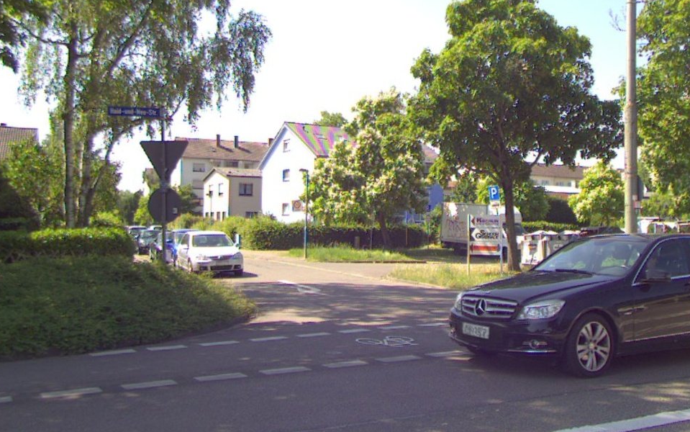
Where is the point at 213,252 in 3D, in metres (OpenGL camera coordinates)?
(-4.26, -1.13, -23.14)

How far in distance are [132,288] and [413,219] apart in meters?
40.7

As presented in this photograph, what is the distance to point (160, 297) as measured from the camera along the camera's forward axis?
10798 mm

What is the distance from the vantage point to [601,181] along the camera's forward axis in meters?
51.7

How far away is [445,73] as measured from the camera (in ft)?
71.7

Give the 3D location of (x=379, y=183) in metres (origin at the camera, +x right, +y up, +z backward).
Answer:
(1.90, 1.73, -38.83)

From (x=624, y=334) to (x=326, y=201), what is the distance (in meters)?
33.8

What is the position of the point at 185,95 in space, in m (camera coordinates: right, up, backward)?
(-4.32, 3.14, -19.37)

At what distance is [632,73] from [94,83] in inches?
535

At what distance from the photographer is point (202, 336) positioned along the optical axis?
32.5ft

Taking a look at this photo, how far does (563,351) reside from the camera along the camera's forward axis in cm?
840

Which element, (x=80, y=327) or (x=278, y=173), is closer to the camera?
(x=80, y=327)

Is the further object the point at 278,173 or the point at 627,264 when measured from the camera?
the point at 278,173

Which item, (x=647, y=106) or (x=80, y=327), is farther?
(x=647, y=106)

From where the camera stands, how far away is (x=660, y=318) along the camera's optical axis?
24.5ft

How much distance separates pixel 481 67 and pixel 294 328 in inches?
582

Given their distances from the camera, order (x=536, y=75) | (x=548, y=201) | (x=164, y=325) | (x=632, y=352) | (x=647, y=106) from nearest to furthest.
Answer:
1. (x=632, y=352)
2. (x=164, y=325)
3. (x=647, y=106)
4. (x=536, y=75)
5. (x=548, y=201)

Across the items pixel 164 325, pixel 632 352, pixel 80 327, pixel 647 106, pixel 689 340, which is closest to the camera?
pixel 632 352

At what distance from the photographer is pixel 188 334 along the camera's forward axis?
1014cm

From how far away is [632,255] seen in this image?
9526mm

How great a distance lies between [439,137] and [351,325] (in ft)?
43.4

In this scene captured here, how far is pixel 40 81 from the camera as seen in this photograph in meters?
15.0

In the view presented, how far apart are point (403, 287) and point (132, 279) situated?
8.04 m
